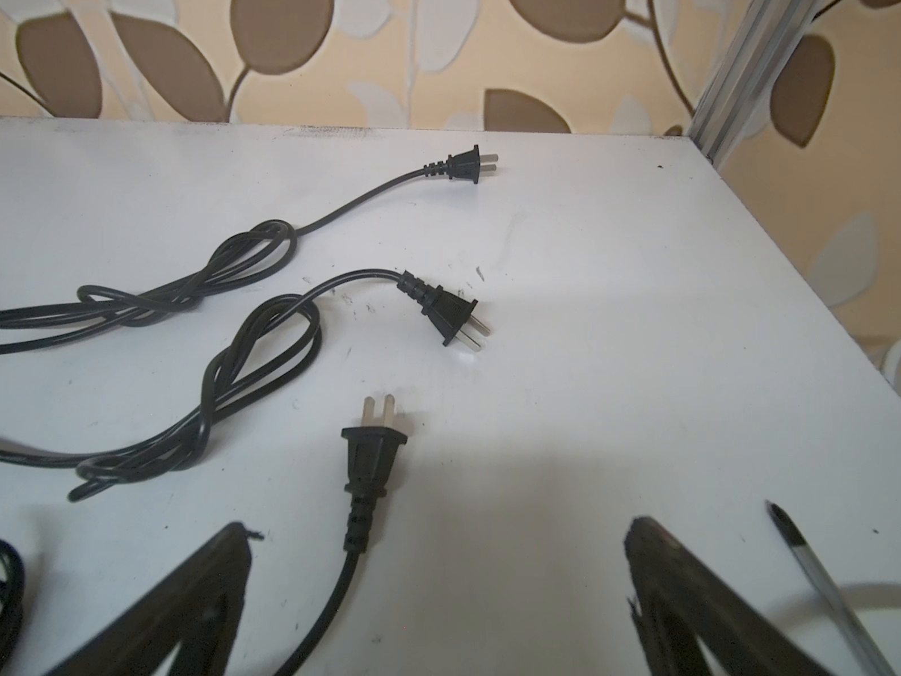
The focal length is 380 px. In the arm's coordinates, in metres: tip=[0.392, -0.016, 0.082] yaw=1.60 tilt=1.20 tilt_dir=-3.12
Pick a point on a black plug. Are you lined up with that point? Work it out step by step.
Black plug: at (374, 440)
Going straight down, the gripper lands at: (428, 603)
Gap right in the image ≈ -0.025 m
Gap up in the image ≈ 0.056 m
Image right, in the arm's axes = (cos(yaw), sin(yaw)) = (cos(1.60), sin(1.60)) = (-0.029, 1.000)
Image up, in the arm's axes = (-sin(yaw), cos(yaw)) = (-1.000, -0.029)
Move = gap right × image right + gap up × image up = -0.025 × (-0.029, 1.000) + 0.056 × (-1.000, -0.029) = (-0.055, -0.027) m
New position = tip + move = (0.392, -0.016) + (-0.055, -0.027) = (0.337, -0.043) m
Distance to move = √((-0.055)² + (-0.027)²) = 0.061 m
Lined up (within 0.02 m)? 0.061 ≥ 0.02, so no
